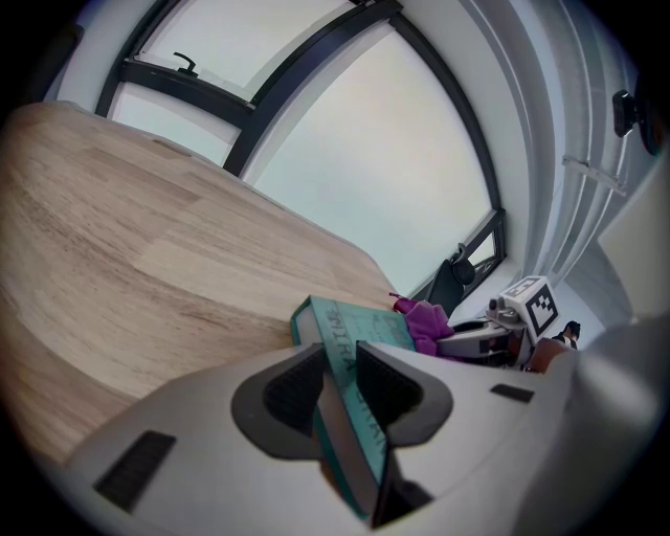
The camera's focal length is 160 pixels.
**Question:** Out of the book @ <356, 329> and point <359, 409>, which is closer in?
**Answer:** point <359, 409>

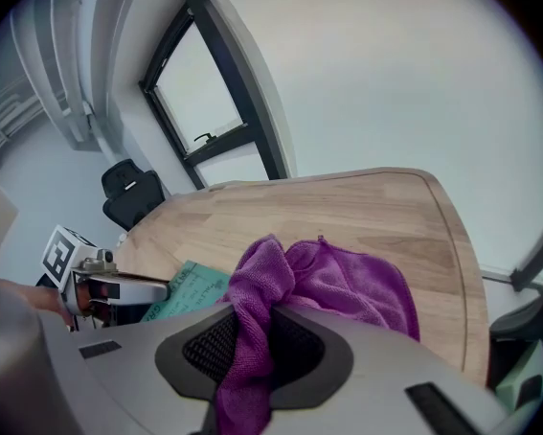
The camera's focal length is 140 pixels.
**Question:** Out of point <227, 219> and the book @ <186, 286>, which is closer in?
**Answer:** book @ <186, 286>

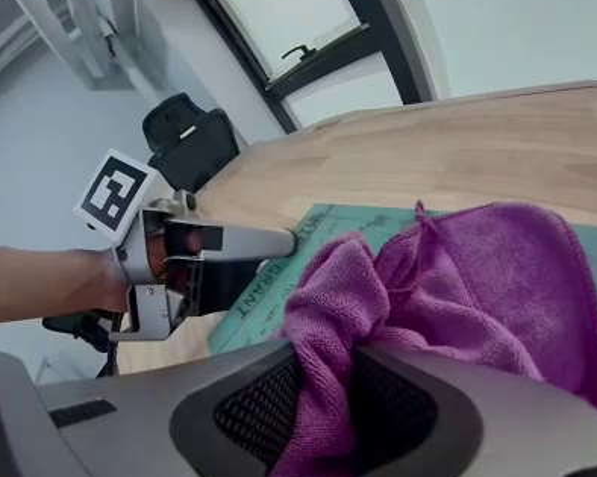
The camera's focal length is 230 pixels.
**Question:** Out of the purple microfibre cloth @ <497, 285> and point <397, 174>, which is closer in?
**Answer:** purple microfibre cloth @ <497, 285>

